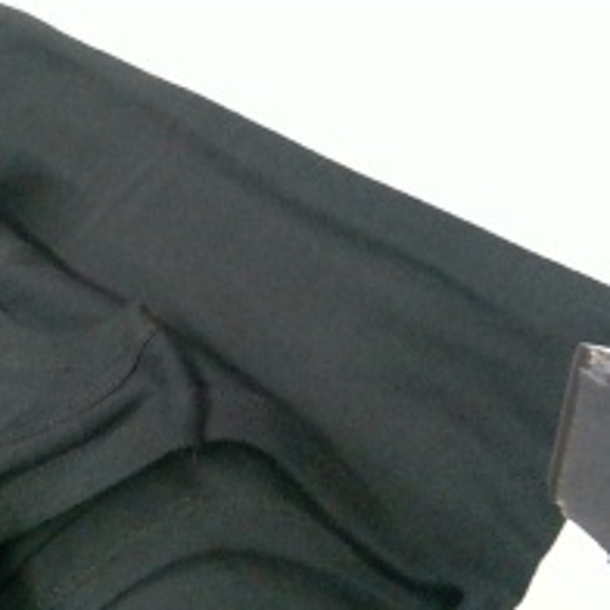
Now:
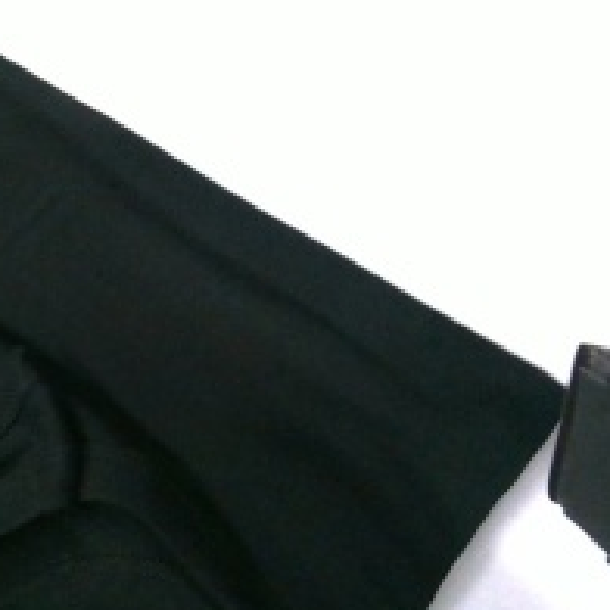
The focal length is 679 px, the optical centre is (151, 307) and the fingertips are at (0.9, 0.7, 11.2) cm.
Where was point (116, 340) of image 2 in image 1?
[223, 298]
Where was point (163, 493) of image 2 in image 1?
[285, 433]
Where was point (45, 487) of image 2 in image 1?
[170, 428]
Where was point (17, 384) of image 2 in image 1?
[134, 335]
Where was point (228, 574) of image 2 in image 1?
[354, 508]
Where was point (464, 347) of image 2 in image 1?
[576, 289]
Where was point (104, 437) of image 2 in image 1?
[224, 382]
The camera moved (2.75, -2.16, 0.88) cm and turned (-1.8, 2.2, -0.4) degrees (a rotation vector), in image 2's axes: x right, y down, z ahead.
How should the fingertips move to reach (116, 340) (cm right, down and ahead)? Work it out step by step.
Same point in image 1: (223, 298)
Lens distortion: small
With the camera's turn undone = (223, 298) rotated by (1.8, -2.2, 0.4) degrees = (197, 277)
Disparity in x = 197 - 116 = 81 px
Pixels from centre = 197 - 151 = 46 px
Depth = (focal length * move right - pixels from centre * move ahead) / disparity = (679 * 2.75 - 46 * 0.88) / 81 = (1867.25 - 40.48) / 81 = 1826.77 / 81 = 22.6 cm
Right of the camera = (x - centre x) * depth / focal length = (116 - 151) * 22.6 / 679 = -1.2 cm
Down from the camera = (y - centre y) * depth / focal length = (340 - 307) * 22.6 / 679 = 1.1 cm
From the fingertips = (right, down, depth) - fingertips = (-1.2, 1.1, 22.6) - (0.9, 0.7, 11.2) = (-2.1, 0.4, 11.4) cm
Would the fingertips close on that exact spot? no
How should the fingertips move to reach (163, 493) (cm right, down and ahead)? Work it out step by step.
Same point in image 1: (285, 433)
Lens distortion: small
With the camera's turn undone = (285, 433) rotated by (1.8, -2.2, 0.4) degrees = (257, 411)
Disparity in x = 257 - 163 = 94 px
Pixels from centre = 257 - 151 = 106 px
Depth = (focal length * move right - pixels from centre * move ahead) / disparity = (679 * 2.75 - 106 * 0.88) / 94 = (1867.25 - 93.28) / 94 = 1773.97 / 94 = 18.9 cm
Right of the camera = (x - centre x) * depth / focal length = (163 - 151) * 18.9 / 679 = 0.3 cm
Down from the camera = (y - centre y) * depth / focal length = (493 - 307) * 18.9 / 679 = 5.2 cm
From the fingertips = (right, down, depth) - fingertips = (0.3, 5.2, 18.9) - (0.9, 0.7, 11.2) = (-0.6, 4.5, 7.7) cm
Would the fingertips close on that exact spot? no
